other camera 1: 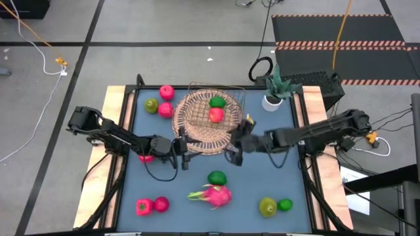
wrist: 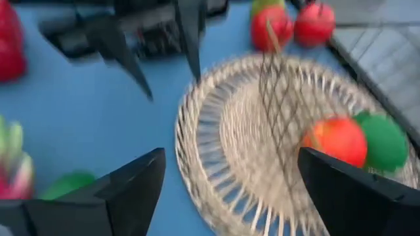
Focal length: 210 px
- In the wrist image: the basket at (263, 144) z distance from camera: 0.300 m
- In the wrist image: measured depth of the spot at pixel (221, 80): 0.358 m
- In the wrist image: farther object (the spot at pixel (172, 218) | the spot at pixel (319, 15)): the spot at pixel (319, 15)
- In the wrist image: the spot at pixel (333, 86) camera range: 0.382 m
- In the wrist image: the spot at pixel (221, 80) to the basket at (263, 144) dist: 0.129 m
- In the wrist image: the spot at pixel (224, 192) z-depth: 0.259 m
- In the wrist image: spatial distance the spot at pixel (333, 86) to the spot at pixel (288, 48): 0.117 m
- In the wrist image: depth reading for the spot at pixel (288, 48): 0.432 m
